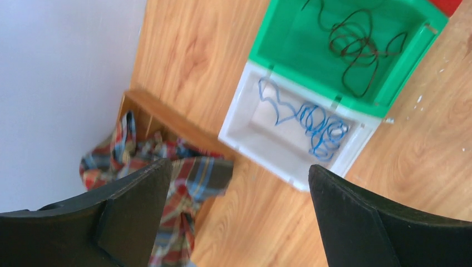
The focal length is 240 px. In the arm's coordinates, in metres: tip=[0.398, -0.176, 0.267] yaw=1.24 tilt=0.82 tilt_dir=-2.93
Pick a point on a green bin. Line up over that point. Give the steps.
Green bin: at (284, 39)
Spot straight below the gripper: (320, 121)
Gap right in the image: about -0.058 m
Gap up in the image: about 0.119 m
Image right, in the arm's axes = (cos(yaw), sin(yaw)) = (cos(1.24), sin(1.24)) = (0.325, 0.946)
Image up, in the arm's axes = (-sin(yaw), cos(yaw)) = (-0.946, 0.325)
Move = gap right * image right + gap up * image up = -0.058 * (0.325, 0.946) + 0.119 * (-0.946, 0.325) = (-0.131, -0.016) m
New position = tip + move = (0.398, -0.176) + (-0.131, -0.016) = (0.267, -0.192) m
Distance to move = sqrt((-0.131)^2 + (-0.016)^2) = 0.132 m
Lined up before moving (within 0.02 m)? 0.132 >= 0.02, so no
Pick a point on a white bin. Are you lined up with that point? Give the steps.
White bin: at (240, 129)
Spot straight below the gripper: (320, 121)
Gap right in the image: about -0.119 m
Gap up in the image: about -0.020 m
Image right, in the arm's axes = (cos(yaw), sin(yaw)) = (cos(1.24), sin(1.24)) = (0.325, 0.946)
Image up, in the arm's axes = (-sin(yaw), cos(yaw)) = (-0.946, 0.325)
Move = gap right * image right + gap up * image up = -0.119 * (0.325, 0.946) + (-0.020) * (-0.946, 0.325) = (-0.020, -0.119) m
New position = tip + move = (0.398, -0.176) + (-0.020, -0.119) = (0.378, -0.295) m
Distance to move = sqrt((-0.020)^2 + (-0.119)^2) = 0.121 m
Lined up (within 0.02 m)? 0.121 >= 0.02, so no
